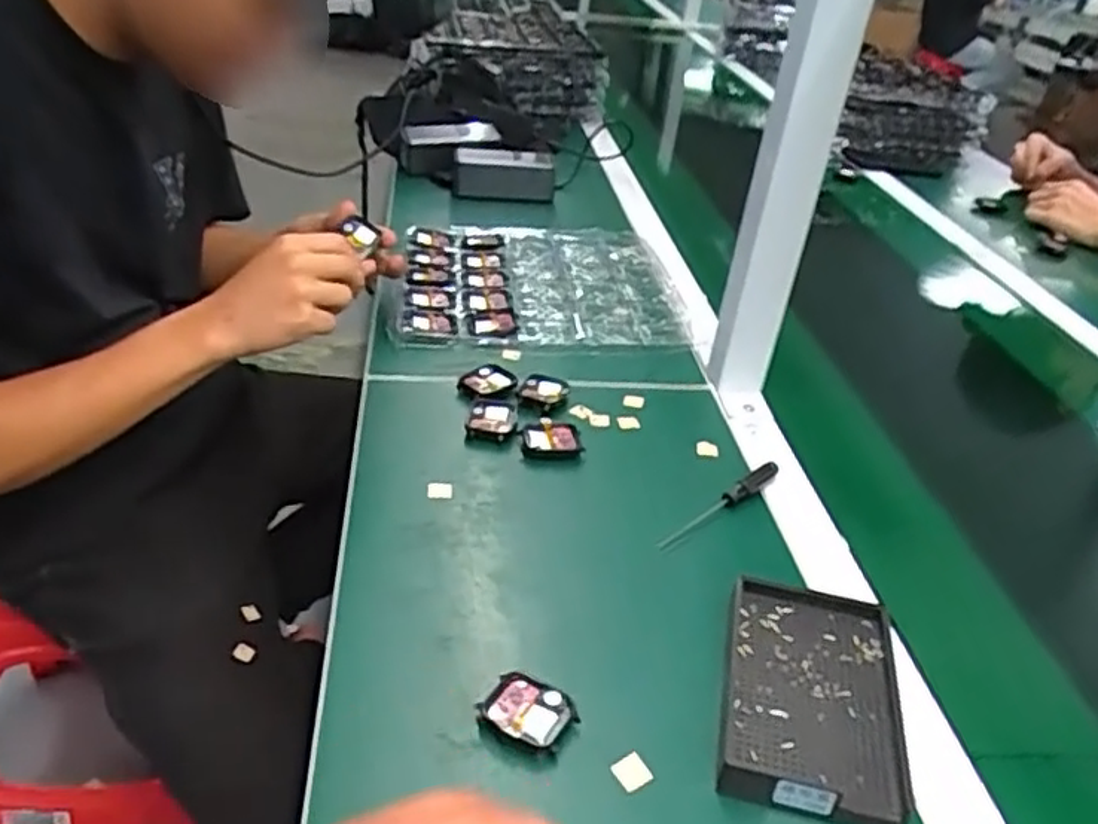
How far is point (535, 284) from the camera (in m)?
0.885
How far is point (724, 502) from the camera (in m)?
0.605
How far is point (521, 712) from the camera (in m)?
0.443
